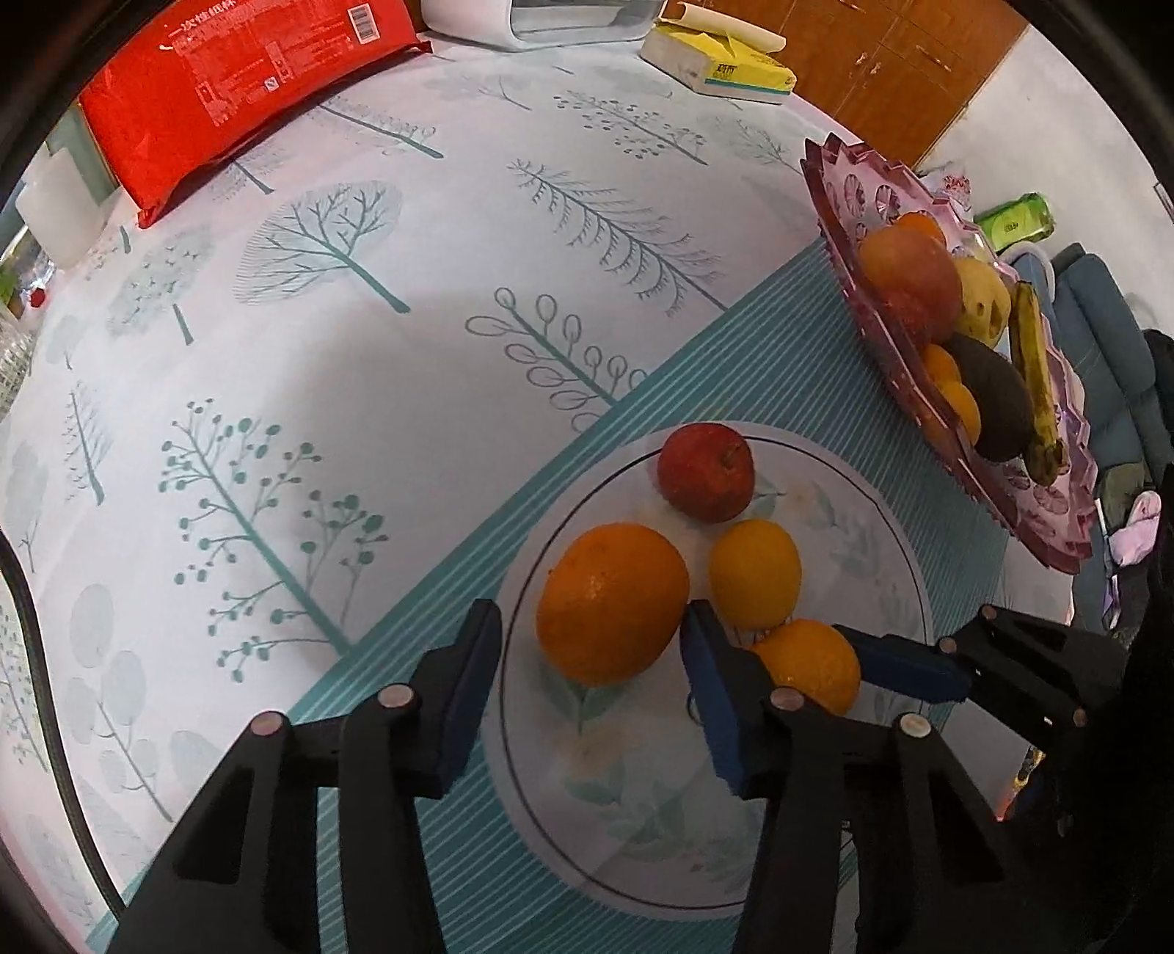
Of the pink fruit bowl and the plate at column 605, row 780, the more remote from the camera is the pink fruit bowl.
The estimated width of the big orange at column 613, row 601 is four centimetres.
